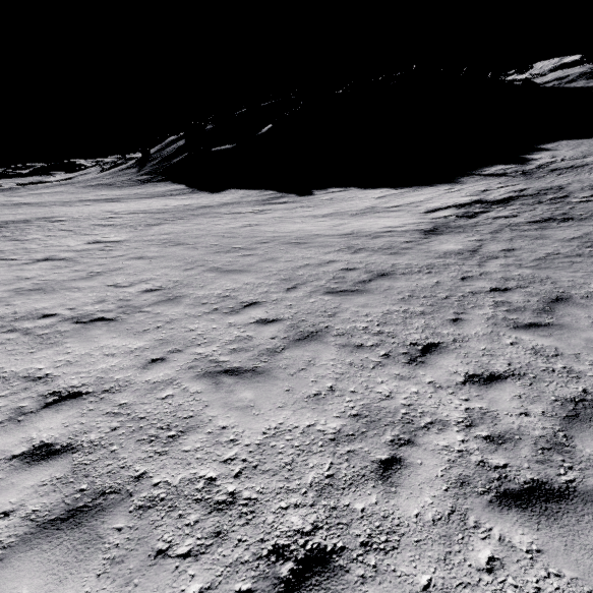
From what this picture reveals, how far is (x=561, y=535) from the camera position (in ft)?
9.23

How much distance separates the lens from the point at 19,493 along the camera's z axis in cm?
332

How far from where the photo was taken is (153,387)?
16.3 feet

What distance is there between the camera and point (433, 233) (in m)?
14.2

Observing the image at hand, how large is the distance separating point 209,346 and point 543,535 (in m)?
5.16

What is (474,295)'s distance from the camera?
7879mm

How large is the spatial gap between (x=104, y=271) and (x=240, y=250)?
4.81 metres

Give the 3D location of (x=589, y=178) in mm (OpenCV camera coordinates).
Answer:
(17972, -7249, 19938)

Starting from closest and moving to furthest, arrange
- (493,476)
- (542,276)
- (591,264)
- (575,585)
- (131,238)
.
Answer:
(575,585), (493,476), (542,276), (591,264), (131,238)

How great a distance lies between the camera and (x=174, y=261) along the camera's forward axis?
39.0ft

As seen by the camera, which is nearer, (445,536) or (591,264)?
(445,536)

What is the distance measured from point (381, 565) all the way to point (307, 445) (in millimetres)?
1397

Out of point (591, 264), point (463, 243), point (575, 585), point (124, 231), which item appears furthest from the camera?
point (124, 231)

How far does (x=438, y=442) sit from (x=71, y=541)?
3.81m

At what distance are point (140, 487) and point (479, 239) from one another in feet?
44.7

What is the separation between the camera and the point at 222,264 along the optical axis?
11.3m

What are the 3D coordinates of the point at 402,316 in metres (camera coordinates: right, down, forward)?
(2.28, 0.44, 7.01)

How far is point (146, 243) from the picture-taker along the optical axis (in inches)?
596

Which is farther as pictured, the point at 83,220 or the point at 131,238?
the point at 83,220

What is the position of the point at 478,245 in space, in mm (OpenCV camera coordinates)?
(6739, -1888, 12030)

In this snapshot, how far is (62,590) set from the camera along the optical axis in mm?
2513

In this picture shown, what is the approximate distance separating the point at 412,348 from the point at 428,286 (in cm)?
331
